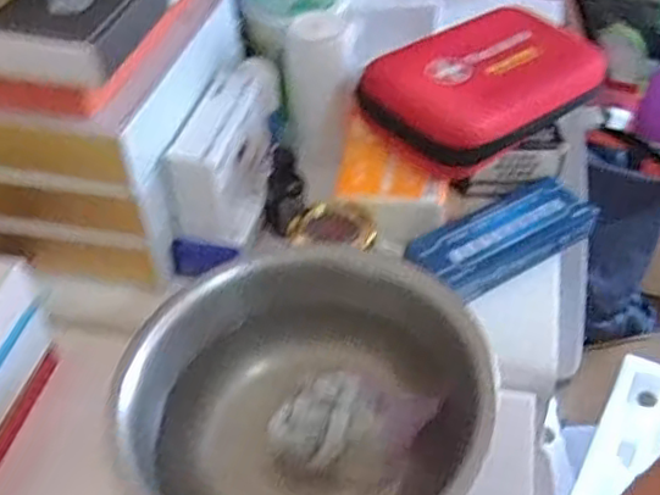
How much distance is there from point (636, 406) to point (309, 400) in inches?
36.36

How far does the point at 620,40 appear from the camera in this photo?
1.543 m

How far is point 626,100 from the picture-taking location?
154.2cm

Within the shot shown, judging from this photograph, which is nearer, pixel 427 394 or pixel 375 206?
pixel 427 394

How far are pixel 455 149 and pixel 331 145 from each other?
0.469ft

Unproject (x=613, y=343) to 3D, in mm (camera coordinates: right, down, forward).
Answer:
(482, 165, 1260)

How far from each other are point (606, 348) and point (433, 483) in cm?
88.6

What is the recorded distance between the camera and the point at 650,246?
4.137 ft

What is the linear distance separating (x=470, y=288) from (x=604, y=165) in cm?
73.2

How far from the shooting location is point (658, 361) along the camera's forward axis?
4.065 ft

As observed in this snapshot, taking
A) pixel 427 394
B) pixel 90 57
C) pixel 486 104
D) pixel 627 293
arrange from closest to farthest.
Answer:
pixel 90 57 → pixel 427 394 → pixel 486 104 → pixel 627 293

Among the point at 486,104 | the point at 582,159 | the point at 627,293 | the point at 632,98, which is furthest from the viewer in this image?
the point at 632,98

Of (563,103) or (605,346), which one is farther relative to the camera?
(605,346)

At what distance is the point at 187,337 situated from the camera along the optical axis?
18.41 inches

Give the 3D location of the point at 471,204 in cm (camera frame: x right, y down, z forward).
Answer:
(12.2, -3.7, 64.3)

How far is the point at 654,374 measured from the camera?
1232 millimetres

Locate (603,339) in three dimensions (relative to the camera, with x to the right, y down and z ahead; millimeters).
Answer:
(470, 160, 1274)

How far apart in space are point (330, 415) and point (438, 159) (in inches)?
8.37

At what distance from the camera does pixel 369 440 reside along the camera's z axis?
0.457 metres

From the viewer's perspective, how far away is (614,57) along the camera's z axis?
1.546m

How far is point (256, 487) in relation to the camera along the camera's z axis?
462 millimetres

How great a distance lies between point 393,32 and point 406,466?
0.416m

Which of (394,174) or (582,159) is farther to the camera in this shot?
(582,159)
